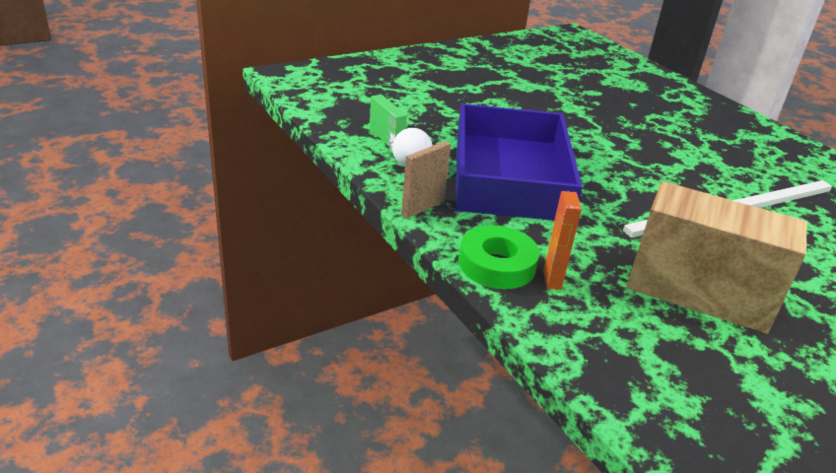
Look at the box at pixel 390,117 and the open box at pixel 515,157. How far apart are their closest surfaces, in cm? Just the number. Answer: 5.9
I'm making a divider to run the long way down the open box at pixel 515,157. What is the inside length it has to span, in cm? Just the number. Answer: 15.6
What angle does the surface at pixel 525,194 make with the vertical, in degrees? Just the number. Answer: 0
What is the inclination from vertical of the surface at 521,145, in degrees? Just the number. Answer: 89
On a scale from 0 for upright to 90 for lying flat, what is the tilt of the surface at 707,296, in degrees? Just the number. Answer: 0
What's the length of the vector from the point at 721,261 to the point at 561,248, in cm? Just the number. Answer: 12.8
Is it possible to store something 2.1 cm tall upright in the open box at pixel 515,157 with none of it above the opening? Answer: yes
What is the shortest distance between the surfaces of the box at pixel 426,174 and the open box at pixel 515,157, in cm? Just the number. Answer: 1.2
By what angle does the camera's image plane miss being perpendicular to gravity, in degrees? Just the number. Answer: 55
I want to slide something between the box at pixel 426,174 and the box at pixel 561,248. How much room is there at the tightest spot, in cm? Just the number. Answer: 13.5
